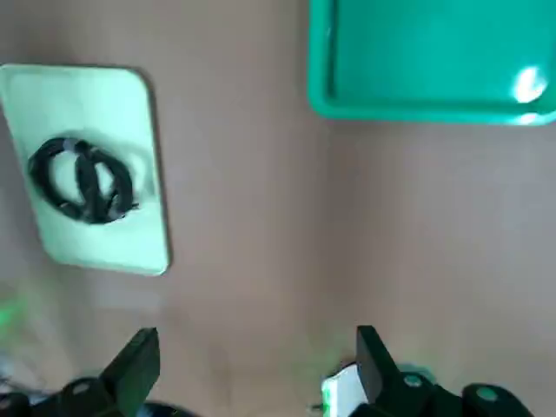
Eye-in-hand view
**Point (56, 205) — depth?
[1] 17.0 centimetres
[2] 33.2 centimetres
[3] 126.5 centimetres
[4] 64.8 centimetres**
[4] 64.8 centimetres

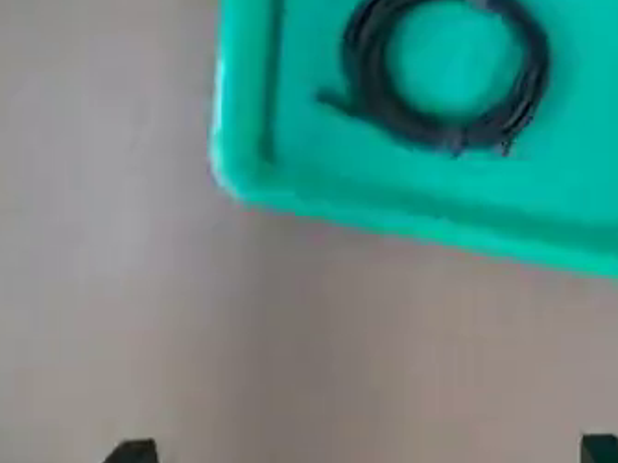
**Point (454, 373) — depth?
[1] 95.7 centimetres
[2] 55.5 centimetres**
[2] 55.5 centimetres

